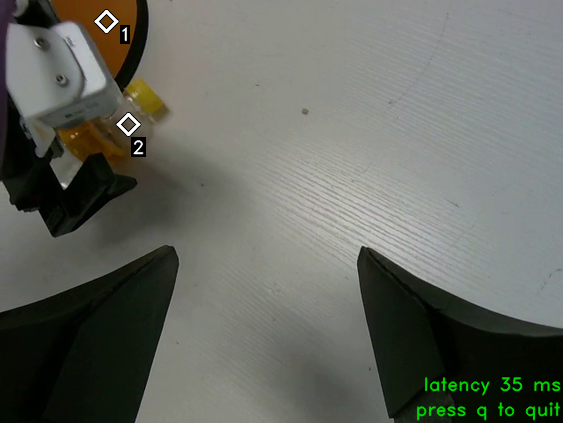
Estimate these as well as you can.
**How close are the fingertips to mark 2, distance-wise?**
249mm

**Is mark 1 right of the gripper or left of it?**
left

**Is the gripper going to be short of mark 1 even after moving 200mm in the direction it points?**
yes

